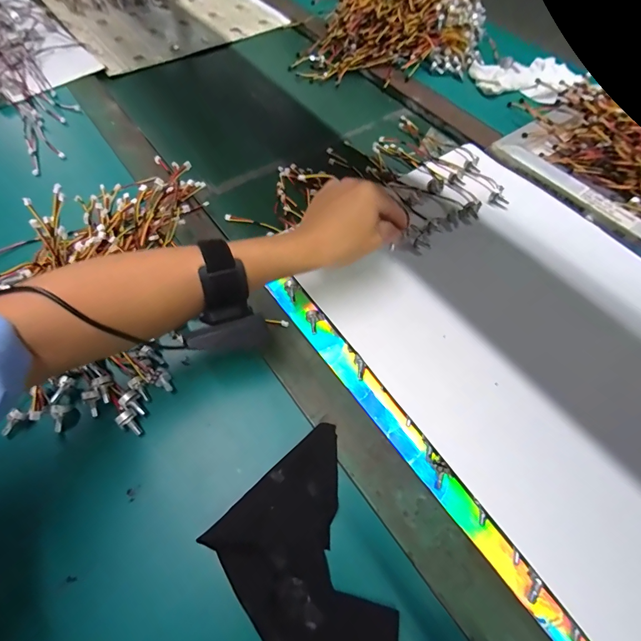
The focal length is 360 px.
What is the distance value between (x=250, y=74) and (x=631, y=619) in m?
0.831

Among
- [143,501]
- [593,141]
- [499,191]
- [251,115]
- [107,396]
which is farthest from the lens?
[251,115]

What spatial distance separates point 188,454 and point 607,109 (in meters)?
0.748

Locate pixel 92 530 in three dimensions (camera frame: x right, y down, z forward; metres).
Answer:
(-0.224, 0.206, 0.356)

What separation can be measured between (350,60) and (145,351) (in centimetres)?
62.2

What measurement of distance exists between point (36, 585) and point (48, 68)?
2.500 feet

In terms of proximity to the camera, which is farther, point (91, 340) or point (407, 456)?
point (407, 456)

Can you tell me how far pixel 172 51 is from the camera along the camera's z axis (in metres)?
0.675

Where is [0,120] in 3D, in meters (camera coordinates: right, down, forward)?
(-0.497, -0.310, 0.563)

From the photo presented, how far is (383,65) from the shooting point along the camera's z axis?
0.647m

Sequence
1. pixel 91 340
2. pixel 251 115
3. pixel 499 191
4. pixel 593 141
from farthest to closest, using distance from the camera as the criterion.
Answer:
pixel 251 115 > pixel 593 141 > pixel 499 191 > pixel 91 340

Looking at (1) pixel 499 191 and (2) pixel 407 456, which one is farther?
(1) pixel 499 191

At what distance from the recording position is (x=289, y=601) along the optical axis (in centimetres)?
27.0

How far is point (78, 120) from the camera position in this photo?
1.879 feet

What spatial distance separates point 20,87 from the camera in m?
0.586

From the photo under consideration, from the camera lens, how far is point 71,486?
350 mm

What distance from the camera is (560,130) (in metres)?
0.552

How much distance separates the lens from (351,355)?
15.37 inches

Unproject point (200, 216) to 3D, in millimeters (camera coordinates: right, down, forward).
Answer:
(-159, -138, 480)

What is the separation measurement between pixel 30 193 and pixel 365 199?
55.9cm

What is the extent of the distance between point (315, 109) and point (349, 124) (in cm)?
6.8

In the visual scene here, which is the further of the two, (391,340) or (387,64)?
(387,64)

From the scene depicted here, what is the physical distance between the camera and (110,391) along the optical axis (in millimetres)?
343
